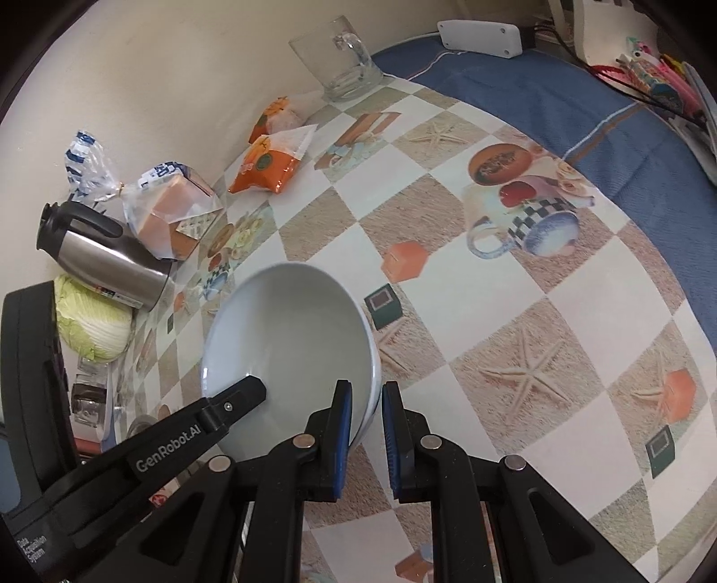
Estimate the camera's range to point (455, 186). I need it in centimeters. It's about 17.0 cm away.
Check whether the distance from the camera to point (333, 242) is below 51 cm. Yep.
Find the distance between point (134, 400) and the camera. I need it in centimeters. It's 34.0 cm away.
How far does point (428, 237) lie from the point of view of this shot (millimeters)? Roughly 170 mm from the viewpoint.
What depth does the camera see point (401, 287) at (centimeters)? Its depth is about 16.9 cm.
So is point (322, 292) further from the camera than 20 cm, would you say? Nope.
